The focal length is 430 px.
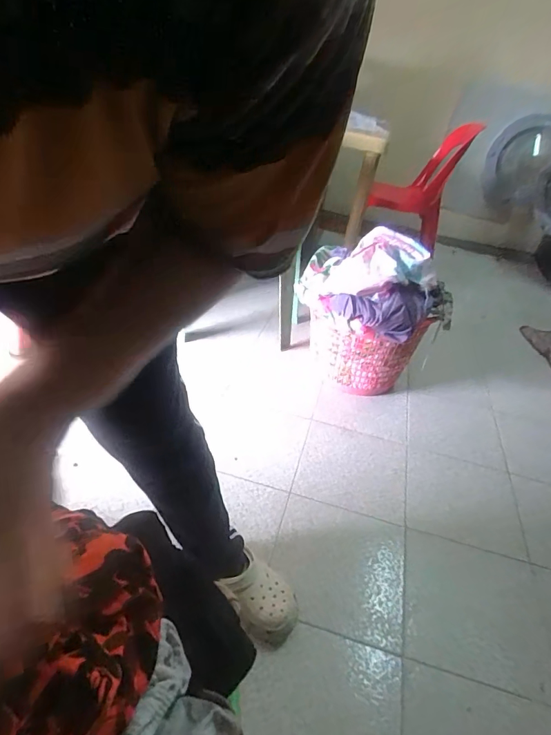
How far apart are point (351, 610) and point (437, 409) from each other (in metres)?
0.768

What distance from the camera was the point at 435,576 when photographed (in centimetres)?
96.8

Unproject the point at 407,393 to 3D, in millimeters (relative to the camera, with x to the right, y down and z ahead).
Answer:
(459, 90, 1487)

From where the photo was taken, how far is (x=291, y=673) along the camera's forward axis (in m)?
0.781

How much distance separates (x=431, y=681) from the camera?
78.9cm

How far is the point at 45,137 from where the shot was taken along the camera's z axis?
178mm

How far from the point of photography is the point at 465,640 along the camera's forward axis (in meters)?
0.857

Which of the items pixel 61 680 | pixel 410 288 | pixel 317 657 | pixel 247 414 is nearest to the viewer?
pixel 61 680

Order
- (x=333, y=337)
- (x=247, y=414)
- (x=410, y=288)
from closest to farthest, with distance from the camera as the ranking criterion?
(x=410, y=288), (x=333, y=337), (x=247, y=414)

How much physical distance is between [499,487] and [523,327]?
2.885 feet

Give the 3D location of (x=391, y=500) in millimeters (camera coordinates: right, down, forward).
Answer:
(307, 350, 1128)

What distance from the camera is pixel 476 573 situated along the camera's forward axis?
0.991m

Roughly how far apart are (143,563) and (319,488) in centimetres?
77.7

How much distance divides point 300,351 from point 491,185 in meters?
1.707

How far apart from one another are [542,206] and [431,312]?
1377 millimetres

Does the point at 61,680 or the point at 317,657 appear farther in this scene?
the point at 317,657

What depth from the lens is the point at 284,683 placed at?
2.523ft

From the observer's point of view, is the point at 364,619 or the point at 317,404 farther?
the point at 317,404

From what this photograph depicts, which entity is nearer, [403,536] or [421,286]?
[403,536]

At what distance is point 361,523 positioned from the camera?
3.448 feet

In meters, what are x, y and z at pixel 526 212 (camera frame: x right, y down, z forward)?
(1.276, -0.788, 2.177)

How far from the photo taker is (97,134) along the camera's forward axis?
0.192 m

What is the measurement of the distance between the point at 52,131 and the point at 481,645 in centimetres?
105.9
